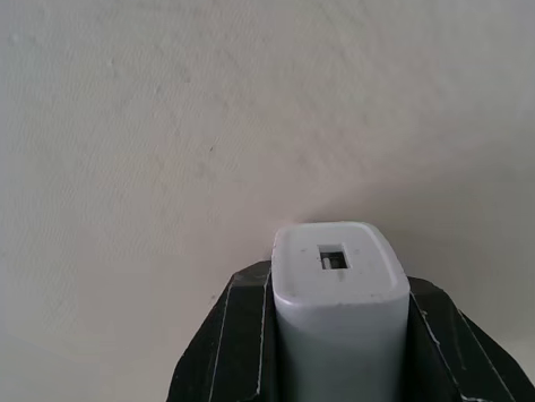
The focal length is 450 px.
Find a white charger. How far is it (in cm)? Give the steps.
Position in the image: (337, 273)
Endpoints: (282, 359), (402, 357)
Size in the image = sqrt((402 - 282)**2 + (359 - 357)**2) = 120 px
Physical size ~ 2.0 cm
Distance from the camera = focal length * physical size / size in the image = 450 * 2.0 / 120 = 7.5 cm
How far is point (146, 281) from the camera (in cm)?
11.0
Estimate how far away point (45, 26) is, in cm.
8.8
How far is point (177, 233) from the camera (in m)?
0.104
